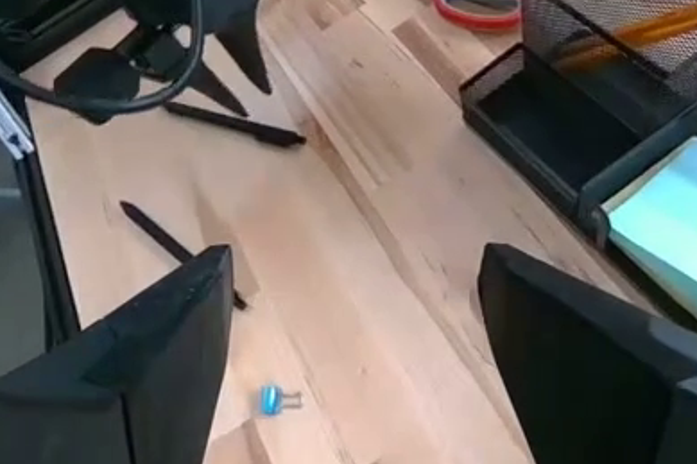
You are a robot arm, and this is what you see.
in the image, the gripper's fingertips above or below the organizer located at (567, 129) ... below
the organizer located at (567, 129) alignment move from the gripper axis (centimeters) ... right: 15; down: 5
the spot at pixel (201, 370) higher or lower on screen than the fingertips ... lower
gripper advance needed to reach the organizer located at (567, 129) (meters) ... 0.26
